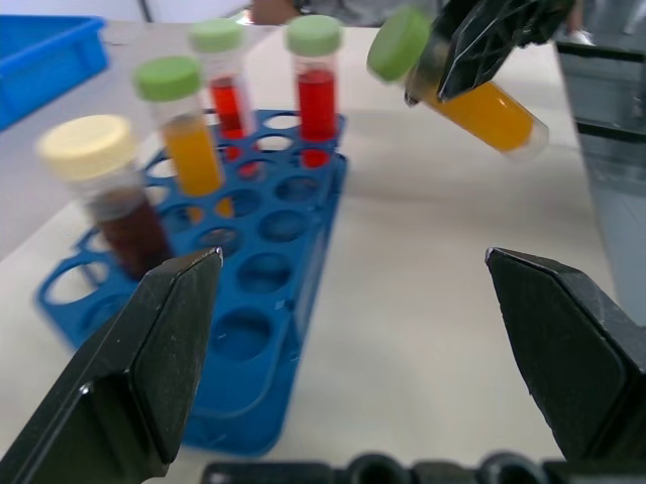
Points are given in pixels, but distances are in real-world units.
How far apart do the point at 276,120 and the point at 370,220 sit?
117 millimetres

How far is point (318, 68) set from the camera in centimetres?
24.4

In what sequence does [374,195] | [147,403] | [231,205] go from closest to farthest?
1. [147,403]
2. [231,205]
3. [374,195]

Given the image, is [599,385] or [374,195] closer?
[599,385]

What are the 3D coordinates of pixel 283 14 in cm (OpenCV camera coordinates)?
(-9.5, -54.3, 93.2)

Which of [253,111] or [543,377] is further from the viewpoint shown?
[253,111]

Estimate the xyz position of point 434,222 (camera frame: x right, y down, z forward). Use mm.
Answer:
(78, -15, 280)

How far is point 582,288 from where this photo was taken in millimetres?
72

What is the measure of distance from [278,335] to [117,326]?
0.345 ft

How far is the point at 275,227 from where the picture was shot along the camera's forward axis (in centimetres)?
22.7

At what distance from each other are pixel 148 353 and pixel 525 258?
7.7cm

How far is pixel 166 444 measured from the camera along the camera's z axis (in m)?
0.067

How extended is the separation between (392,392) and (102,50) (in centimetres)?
55.5

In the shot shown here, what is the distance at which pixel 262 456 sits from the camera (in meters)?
0.173

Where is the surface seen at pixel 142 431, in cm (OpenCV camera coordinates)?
(-2.9, 3.0, 6.3)

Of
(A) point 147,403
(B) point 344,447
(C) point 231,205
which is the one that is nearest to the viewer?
(A) point 147,403

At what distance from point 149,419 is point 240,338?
0.120m

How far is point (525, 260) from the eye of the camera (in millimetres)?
85

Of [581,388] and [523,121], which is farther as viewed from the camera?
[523,121]

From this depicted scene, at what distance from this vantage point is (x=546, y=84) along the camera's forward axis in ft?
1.435

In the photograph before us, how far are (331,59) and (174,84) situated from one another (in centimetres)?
9.8

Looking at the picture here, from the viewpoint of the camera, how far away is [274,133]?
0.956ft

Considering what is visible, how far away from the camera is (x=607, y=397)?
0.202ft
